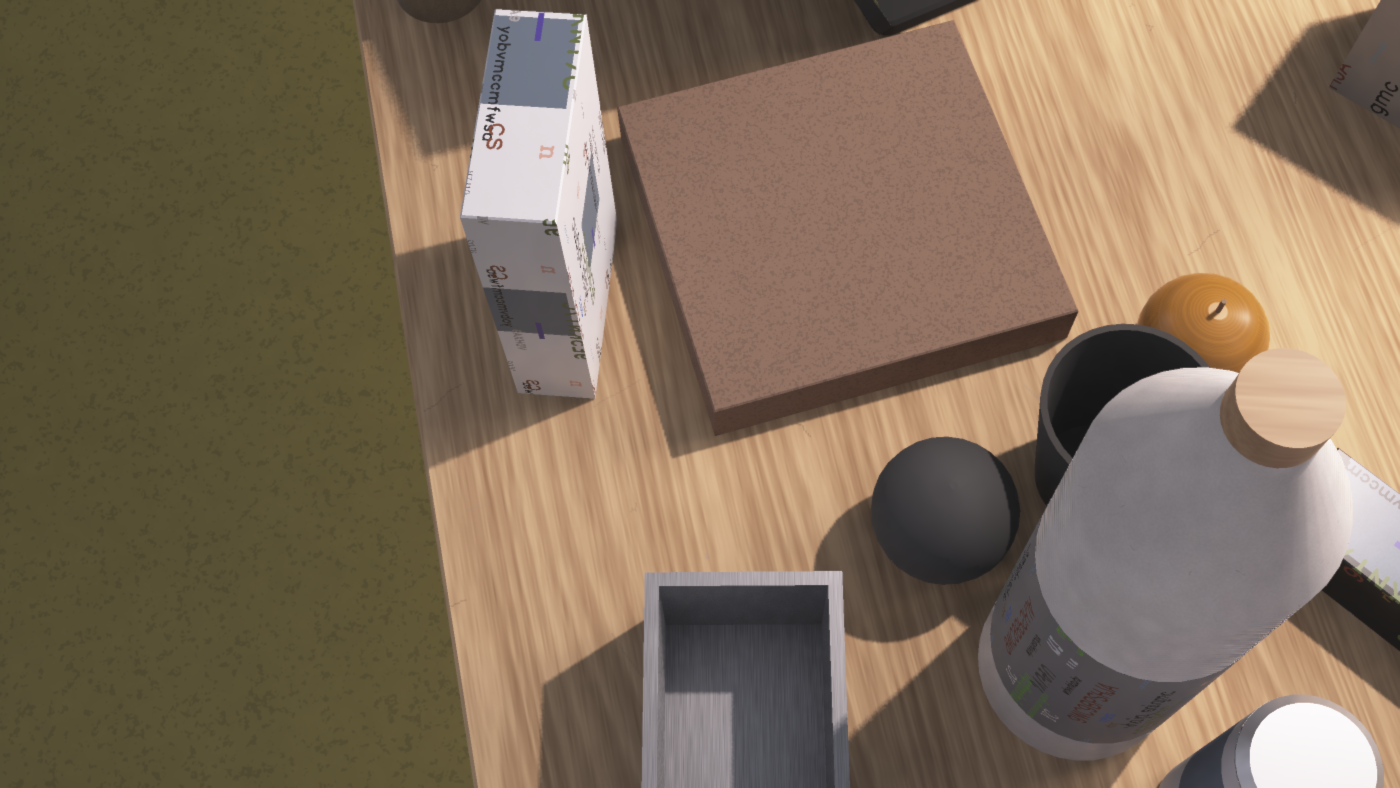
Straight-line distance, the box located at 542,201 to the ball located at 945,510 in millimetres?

It's about 219mm.

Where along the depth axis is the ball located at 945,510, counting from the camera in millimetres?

I'd say 689mm.

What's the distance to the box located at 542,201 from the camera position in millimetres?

The camera is 625mm from the box located at 542,201.

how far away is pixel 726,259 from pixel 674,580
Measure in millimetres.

Just about 177mm.

